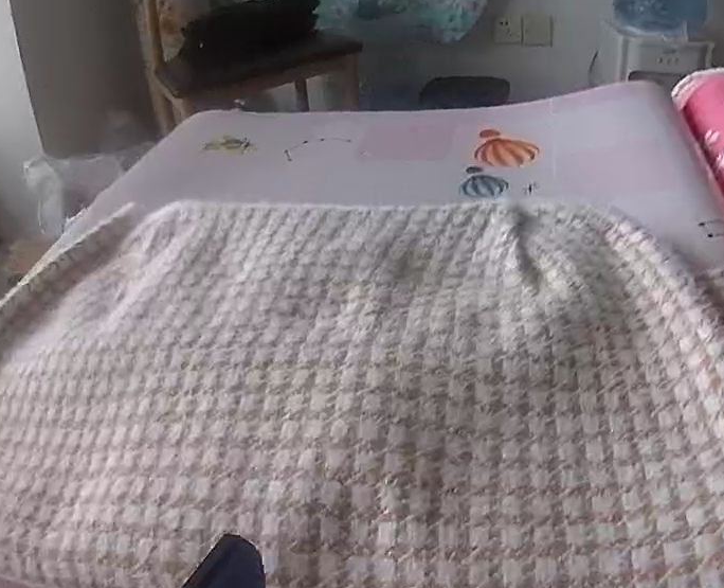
| camera-to-spot at column 485, row 21 distance | 69.8 in |
| camera-to-spot at column 60, row 178 distance | 59.4 in |
| camera-to-spot at column 16, row 375 distance | 13.8 in |
| camera-to-spot at column 328, row 530 distance | 9.2 in |
| camera-to-spot at column 151, row 303 distance | 14.2 in |
| camera-to-spot at column 250, row 9 distance | 51.8 in |
| dist the spot at column 328, row 530 to the spot at column 60, row 178 | 60.3 in |
| the spot at column 121, row 364 ↔ the spot at column 16, row 375 distance | 3.5 in |
